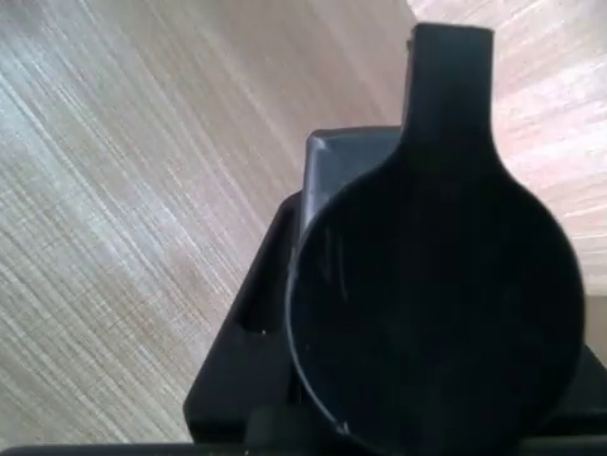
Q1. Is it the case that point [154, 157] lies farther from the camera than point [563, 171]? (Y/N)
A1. N

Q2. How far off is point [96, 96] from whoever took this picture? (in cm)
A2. 24.0 centimetres

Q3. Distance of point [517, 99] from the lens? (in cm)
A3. 37.2 centimetres

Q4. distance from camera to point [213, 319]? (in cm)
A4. 25.4 centimetres

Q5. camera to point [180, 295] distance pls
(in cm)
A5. 24.7 centimetres

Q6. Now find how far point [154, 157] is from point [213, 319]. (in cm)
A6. 10.2 centimetres

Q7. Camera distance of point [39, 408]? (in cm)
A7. 20.9 centimetres

